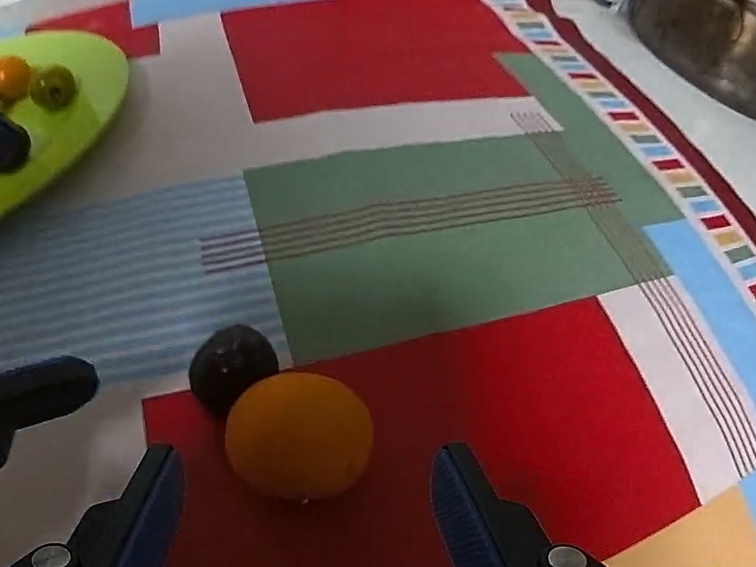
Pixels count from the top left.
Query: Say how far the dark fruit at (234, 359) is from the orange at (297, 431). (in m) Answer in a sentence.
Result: Between the dark fruit at (234, 359) and the orange at (297, 431), the distance is 0.035 metres.
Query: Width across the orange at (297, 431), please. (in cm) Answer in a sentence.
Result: Side to side, the width of the orange at (297, 431) is about 4.1 centimetres.
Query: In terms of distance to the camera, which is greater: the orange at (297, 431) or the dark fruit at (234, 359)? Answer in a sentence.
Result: Of the orange at (297, 431) and the dark fruit at (234, 359), the one farther from the camera is the dark fruit.
